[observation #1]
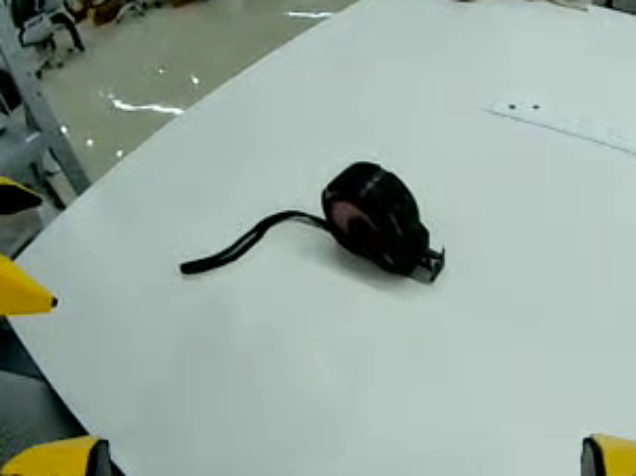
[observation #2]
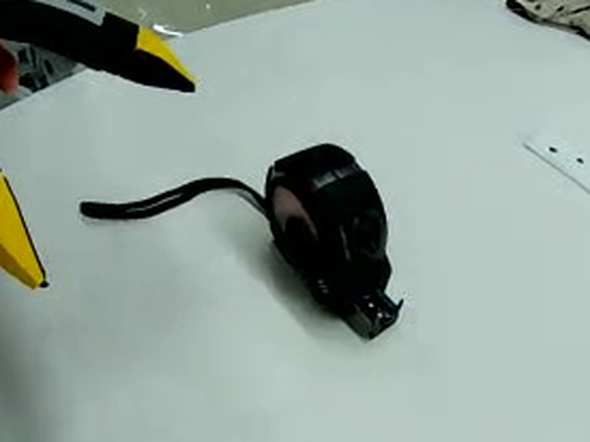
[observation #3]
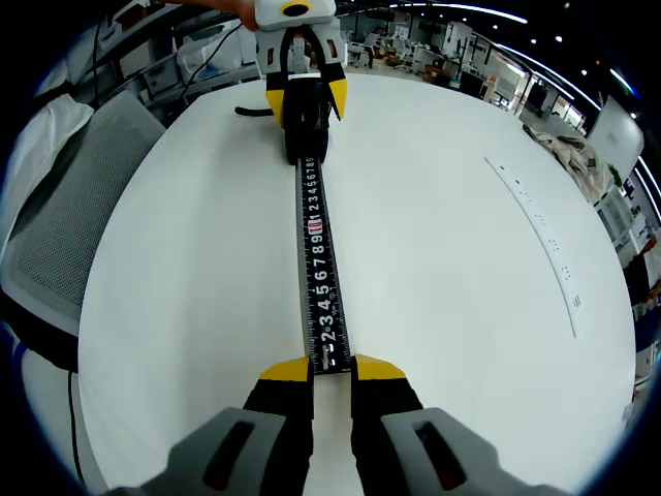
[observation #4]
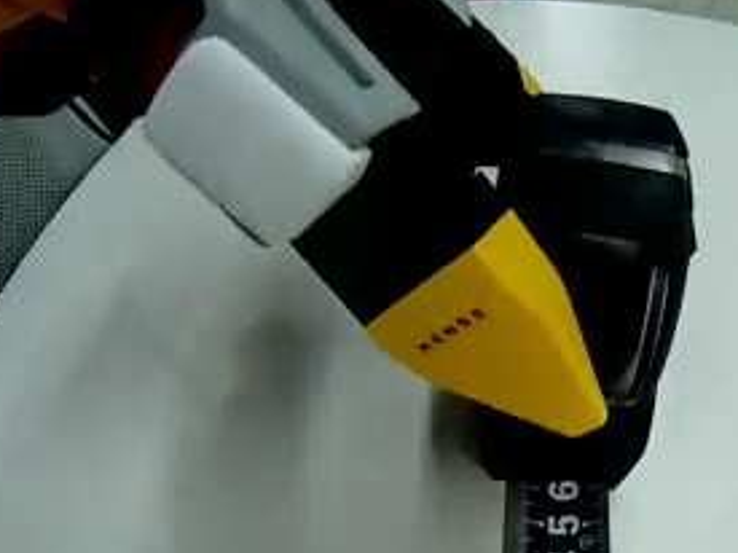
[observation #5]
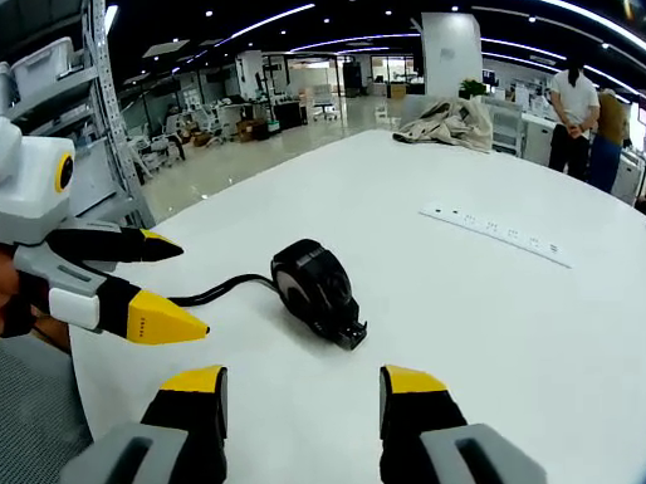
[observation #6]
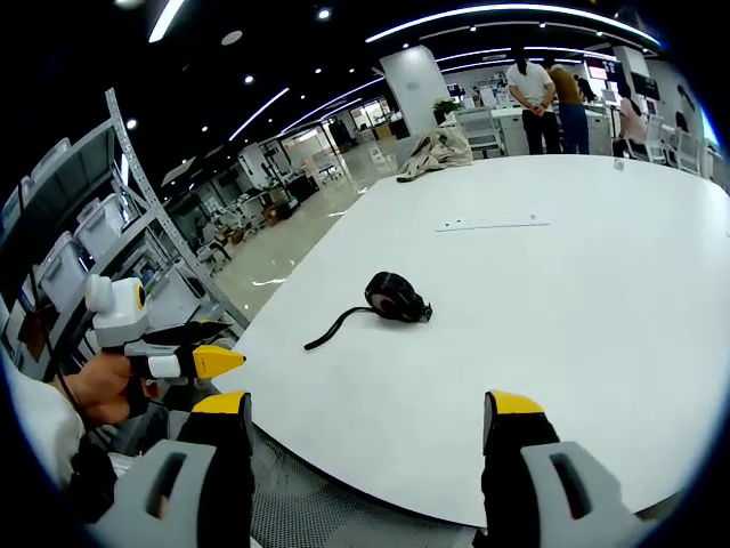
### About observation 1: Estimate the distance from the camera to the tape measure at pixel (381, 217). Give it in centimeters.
Estimated at 35.8 cm.

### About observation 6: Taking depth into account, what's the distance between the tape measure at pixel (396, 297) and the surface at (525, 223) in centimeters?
Somewhere around 38.3 cm.

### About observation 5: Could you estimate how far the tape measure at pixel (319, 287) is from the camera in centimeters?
Looks like 23.2 cm.

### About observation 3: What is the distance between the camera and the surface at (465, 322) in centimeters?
Its depth is about 14.2 cm.

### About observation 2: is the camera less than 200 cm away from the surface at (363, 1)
yes

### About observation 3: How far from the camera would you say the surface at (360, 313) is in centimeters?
Depth: 14.5 cm.

